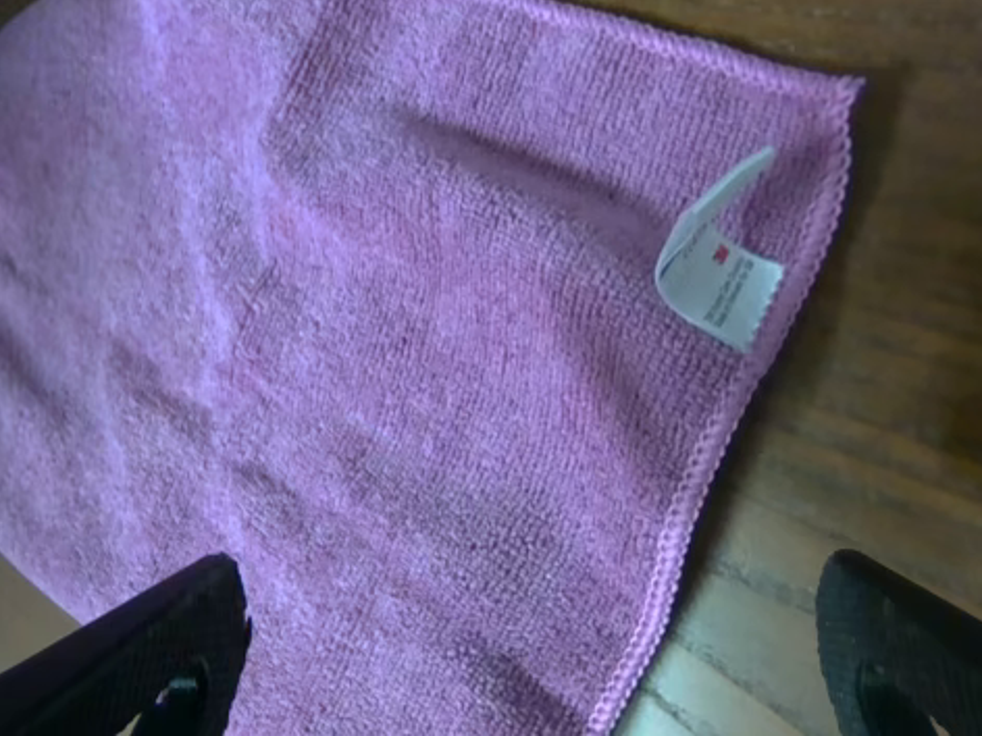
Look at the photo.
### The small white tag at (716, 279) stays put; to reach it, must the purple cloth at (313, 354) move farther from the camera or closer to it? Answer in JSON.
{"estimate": "closer"}

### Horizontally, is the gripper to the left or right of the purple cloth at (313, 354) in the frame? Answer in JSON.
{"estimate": "right"}

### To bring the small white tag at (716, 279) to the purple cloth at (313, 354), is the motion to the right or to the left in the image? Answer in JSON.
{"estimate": "left"}

